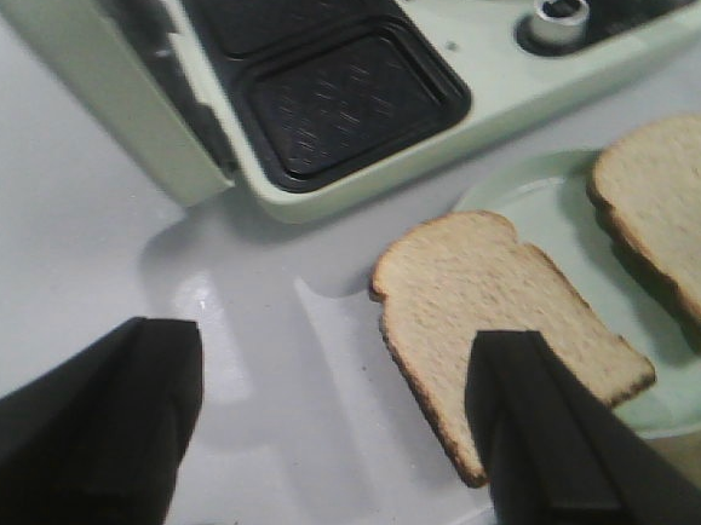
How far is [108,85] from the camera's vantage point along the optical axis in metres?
0.225

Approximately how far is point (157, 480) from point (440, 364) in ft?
0.783

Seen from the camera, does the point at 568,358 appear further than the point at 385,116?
No

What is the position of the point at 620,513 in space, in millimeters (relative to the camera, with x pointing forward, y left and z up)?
(71, -31, -29)

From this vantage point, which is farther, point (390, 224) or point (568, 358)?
point (390, 224)

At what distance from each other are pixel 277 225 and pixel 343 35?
5.48 inches

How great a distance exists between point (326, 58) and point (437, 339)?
206mm

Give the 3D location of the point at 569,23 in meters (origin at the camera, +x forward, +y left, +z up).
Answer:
(0.359, -0.134, 0.146)

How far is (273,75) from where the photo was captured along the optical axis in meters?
0.396

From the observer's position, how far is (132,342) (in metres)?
0.103

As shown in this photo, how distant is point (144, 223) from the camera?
0.417m

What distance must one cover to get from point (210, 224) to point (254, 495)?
179 mm

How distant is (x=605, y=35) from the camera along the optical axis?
0.376 m

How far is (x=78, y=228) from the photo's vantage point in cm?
42.3

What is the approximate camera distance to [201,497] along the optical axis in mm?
326

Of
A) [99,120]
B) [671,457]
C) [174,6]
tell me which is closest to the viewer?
[99,120]

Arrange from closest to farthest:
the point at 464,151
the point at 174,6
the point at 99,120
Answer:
the point at 99,120
the point at 464,151
the point at 174,6

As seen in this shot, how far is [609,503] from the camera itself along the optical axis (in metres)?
0.072

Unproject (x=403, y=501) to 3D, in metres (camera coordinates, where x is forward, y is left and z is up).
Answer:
(0.314, -0.027, -0.122)

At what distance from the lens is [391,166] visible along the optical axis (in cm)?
35.2

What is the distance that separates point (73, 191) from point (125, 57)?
0.829 ft

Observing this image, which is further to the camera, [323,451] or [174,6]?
[174,6]

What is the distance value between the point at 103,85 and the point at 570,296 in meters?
0.255
